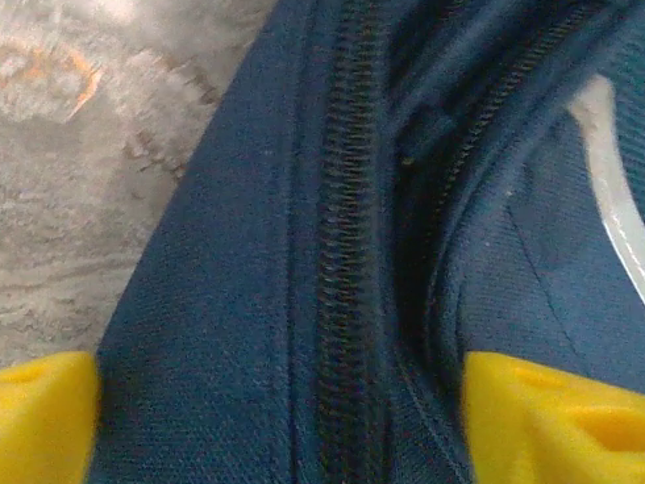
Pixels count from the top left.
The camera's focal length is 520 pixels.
[INFO] end effector tip to the backpack at (436, 174) distance: 5.6 centimetres
